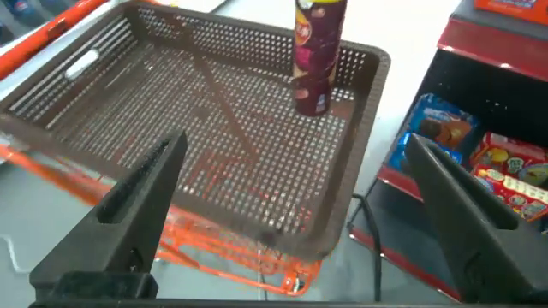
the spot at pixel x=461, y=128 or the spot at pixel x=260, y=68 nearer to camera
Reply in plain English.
Of the spot at pixel x=461, y=128 and the spot at pixel x=260, y=68, the one in front from the camera's view is the spot at pixel x=260, y=68.

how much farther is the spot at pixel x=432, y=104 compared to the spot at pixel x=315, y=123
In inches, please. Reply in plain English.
Subtracting the depth of the spot at pixel x=315, y=123 from that of the spot at pixel x=432, y=104 gives 10 inches.

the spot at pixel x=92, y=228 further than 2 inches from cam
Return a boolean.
true

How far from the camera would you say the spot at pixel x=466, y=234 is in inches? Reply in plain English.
From where the picture was taken, the spot at pixel x=466, y=234 is about 3 inches away.

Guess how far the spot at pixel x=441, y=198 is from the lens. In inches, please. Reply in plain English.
The z-distance from the camera to the spot at pixel x=441, y=198 is 4 inches.

